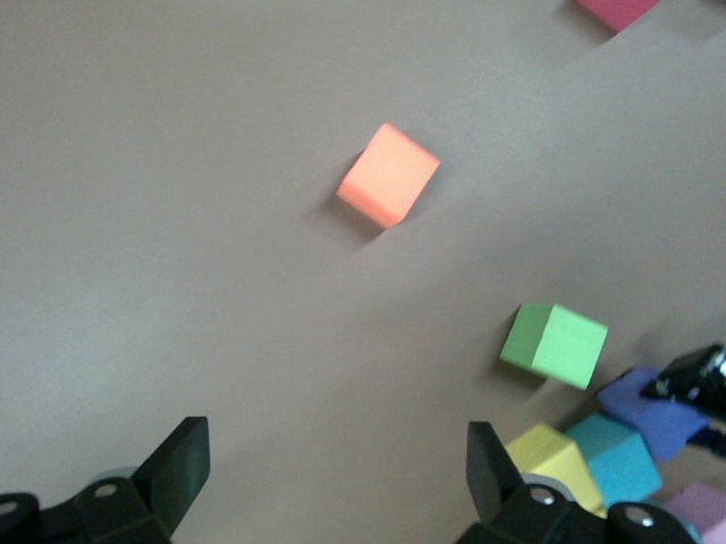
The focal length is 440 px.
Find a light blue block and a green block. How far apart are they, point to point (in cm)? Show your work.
Light blue block: pixel (616, 453), depth ≈ 40.7 cm
Green block: pixel (553, 342), depth ≈ 39.6 cm
Offset across the image ≈ 12.4 cm
Depth offset = 40.7 - 39.6 = 1.1 cm
Distance = √(offset across the image² + depth offset²) = √(12.4² + 1.1²) = 12.4 cm
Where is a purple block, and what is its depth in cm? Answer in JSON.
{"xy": [666, 424], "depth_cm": 41.8}
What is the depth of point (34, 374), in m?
0.386
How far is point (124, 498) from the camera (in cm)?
10.1
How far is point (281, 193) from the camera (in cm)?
41.9
